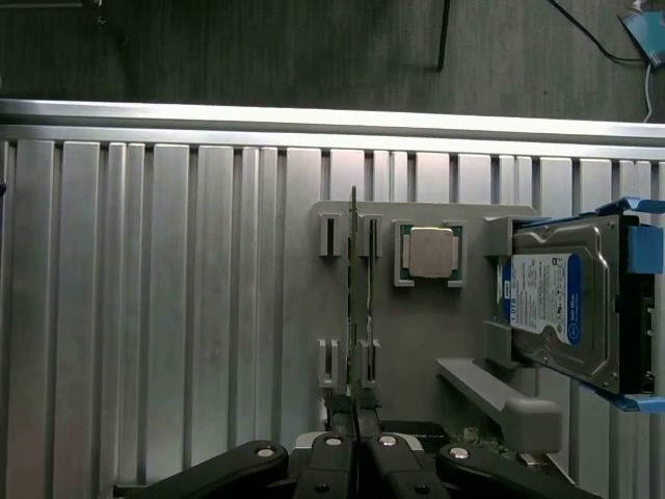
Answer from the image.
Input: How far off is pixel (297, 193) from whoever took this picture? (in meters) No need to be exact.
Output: Roughly 0.37 m.
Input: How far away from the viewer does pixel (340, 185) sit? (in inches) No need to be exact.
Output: Around 15 in.
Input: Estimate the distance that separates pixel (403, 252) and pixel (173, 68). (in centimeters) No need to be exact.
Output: Straight line: 113 cm.
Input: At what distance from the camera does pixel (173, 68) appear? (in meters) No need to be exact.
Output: The depth is 1.19 m.
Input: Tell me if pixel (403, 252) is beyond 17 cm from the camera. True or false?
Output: True.
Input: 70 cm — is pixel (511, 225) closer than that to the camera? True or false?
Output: True.
